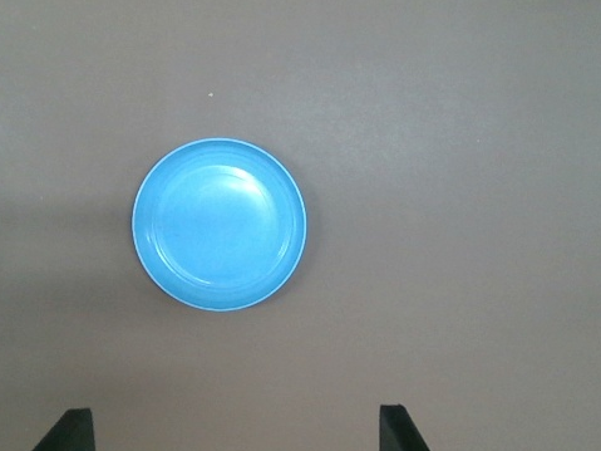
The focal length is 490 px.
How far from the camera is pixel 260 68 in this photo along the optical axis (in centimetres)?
55.8

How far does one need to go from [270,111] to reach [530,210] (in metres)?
0.333

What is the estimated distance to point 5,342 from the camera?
22.21 inches

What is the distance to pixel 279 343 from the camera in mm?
592

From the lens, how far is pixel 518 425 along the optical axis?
628mm

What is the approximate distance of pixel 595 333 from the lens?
623 millimetres

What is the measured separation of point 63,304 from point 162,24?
349mm

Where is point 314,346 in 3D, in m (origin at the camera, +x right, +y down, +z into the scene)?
(0.016, 0.148, 0.596)

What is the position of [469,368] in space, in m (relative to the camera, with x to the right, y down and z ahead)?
(0.211, 0.179, 0.615)

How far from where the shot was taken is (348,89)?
568 millimetres

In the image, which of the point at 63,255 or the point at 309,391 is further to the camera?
the point at 309,391

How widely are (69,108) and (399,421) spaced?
0.539 m

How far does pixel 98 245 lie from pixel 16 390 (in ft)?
0.689

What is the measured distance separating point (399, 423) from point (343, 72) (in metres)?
0.490

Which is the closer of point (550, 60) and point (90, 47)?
point (90, 47)

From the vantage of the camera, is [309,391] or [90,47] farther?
[309,391]

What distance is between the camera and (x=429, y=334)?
0.606 metres

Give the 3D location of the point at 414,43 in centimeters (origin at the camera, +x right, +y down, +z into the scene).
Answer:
(13.0, -20.8, 56.9)

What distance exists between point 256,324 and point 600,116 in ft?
1.564

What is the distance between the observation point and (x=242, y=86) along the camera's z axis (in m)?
0.558

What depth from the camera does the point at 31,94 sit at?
21.29 inches
